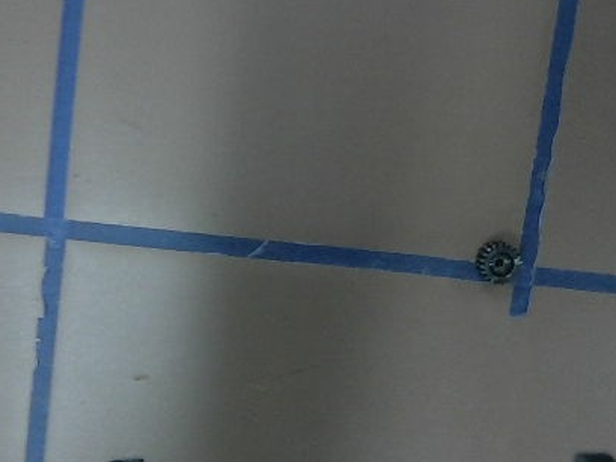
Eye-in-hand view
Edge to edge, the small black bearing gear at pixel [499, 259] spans 2.2 centimeters.
